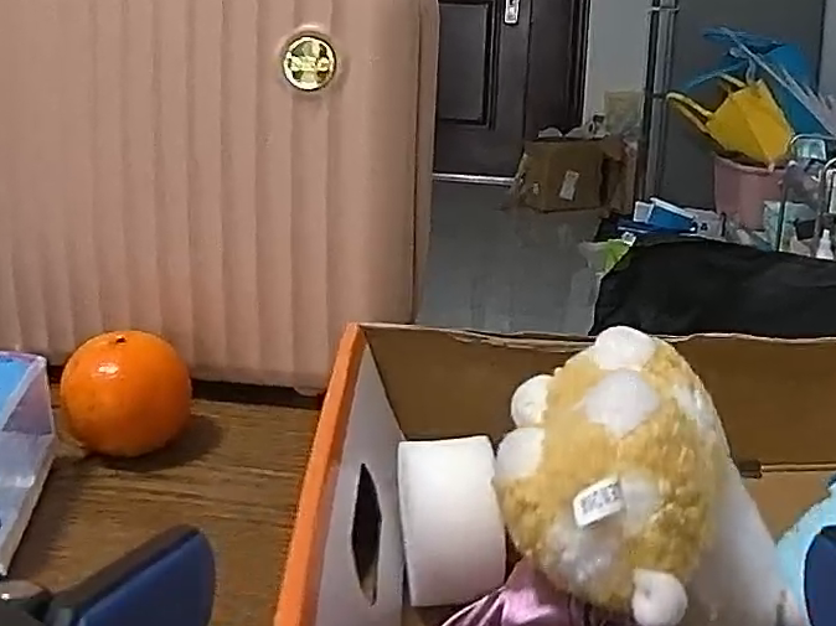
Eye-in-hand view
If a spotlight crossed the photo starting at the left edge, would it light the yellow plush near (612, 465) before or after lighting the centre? after
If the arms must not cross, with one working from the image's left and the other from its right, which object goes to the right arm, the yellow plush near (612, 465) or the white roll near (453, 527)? the yellow plush
